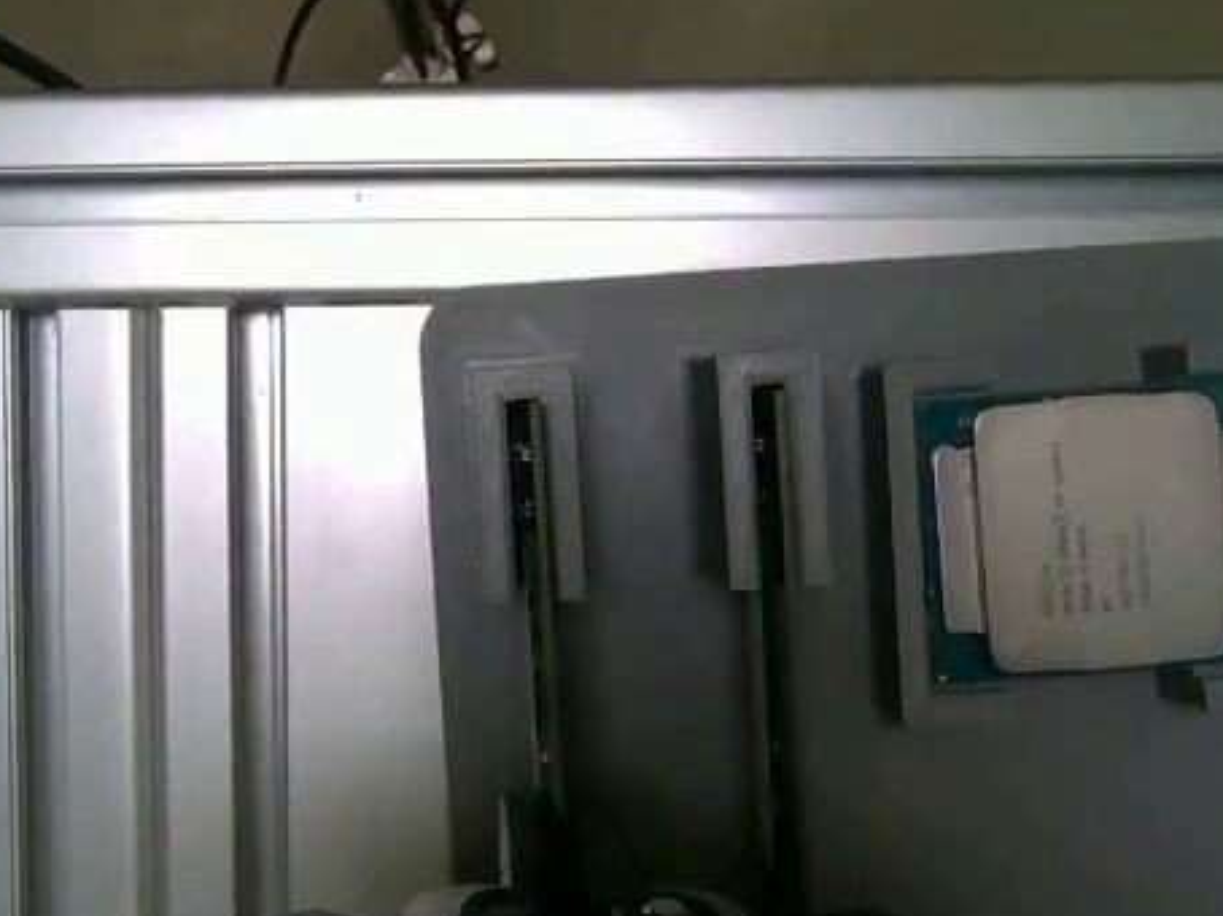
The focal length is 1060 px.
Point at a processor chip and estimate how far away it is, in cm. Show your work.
Position in the image: (1103, 486)
Endpoints: (1093, 398), (1113, 667)
Span in pixels = √((1113 − 1093)² + (667 − 398)²) = 270 px
True span ≈ 4.2 cm
Depth = focal length × true span ÷ span in pixels = 1060 × 4.2 ÷ 270 = 16.5 cm
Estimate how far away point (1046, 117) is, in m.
0.185
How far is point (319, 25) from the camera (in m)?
1.029
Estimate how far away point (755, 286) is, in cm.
17.6
